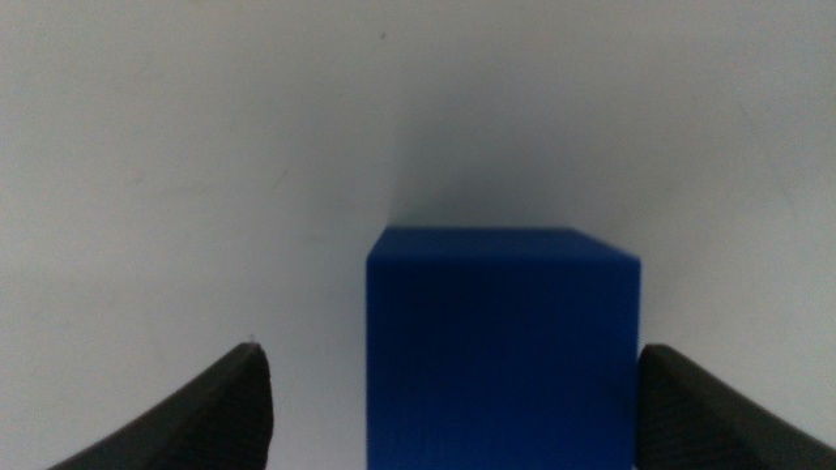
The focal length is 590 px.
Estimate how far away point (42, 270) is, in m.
0.159
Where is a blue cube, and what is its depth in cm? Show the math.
Position in the image: (503, 304)
Edges: (367, 349), (636, 349)
Apparent span = 636 - 367 = 269 px
Physical span ≈ 5.0 cm
Depth = focal length · physical span / apparent span = 590 · 5.0 / 269 = 11.0 cm
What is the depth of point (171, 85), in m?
0.156
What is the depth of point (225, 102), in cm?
15.6
